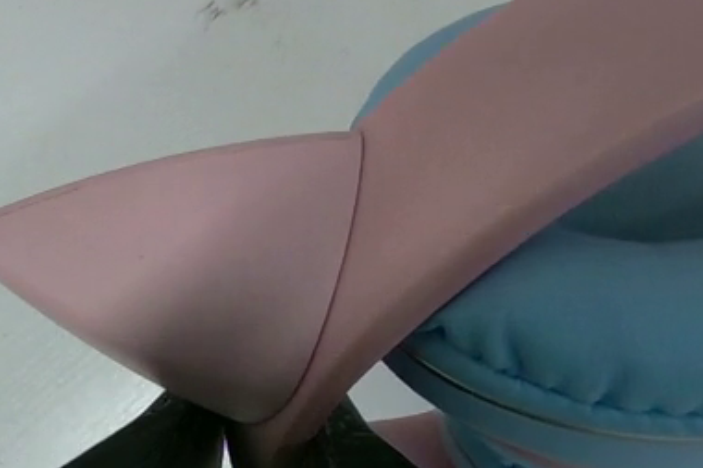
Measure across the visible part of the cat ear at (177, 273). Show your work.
Physical span: about 3.8 cm
Opposite edges: (157, 161), (201, 406)
Span in the image = sqrt((201 - 157)^2 + (406 - 161)^2) = 249 px
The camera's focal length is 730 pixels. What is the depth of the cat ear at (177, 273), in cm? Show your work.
Depth = focal length * physical span / span in the image = 730 * 3.8 / 249 = 11.1 cm
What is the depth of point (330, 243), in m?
0.103
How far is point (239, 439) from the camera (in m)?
0.119
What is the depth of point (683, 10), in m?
0.085
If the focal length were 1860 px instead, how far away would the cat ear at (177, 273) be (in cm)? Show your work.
Depth = focal length * physical span / span in the image = 1860 * 3.8 / 249 = 28.4 cm
